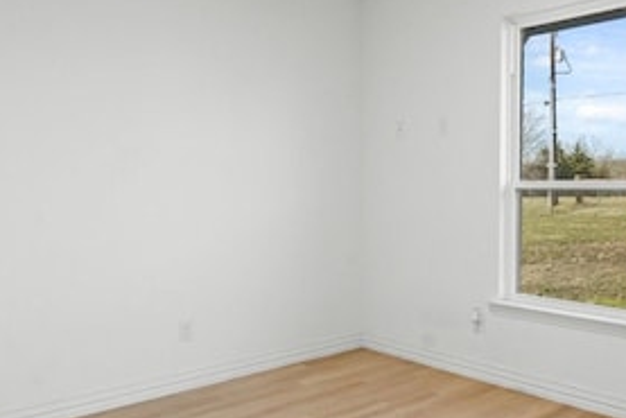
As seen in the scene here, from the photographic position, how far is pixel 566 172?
12.4ft

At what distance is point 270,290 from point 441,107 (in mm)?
1733

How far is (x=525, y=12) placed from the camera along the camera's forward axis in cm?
383

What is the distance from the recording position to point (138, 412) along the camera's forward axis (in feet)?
12.3

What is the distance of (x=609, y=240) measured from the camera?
3.53 m

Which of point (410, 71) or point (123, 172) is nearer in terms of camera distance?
point (123, 172)

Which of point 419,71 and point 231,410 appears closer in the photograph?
point 231,410

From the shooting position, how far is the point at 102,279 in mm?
3829

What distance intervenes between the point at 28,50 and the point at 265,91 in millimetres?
1486

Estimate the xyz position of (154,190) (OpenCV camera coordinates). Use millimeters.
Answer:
(-918, -113, 4023)

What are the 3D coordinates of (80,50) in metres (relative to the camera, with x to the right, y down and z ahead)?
(-1.25, -0.87, 3.73)

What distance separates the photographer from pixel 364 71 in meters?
5.00

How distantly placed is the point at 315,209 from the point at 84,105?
5.72 feet

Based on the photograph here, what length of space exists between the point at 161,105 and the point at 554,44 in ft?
8.04

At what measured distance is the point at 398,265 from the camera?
4.72 meters

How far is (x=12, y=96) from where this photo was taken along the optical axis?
3523mm

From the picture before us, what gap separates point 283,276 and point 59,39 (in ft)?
6.70

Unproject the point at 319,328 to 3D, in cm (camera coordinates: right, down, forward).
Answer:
(8, 88, 481)

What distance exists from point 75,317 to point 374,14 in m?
2.97

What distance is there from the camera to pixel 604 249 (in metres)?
3.56
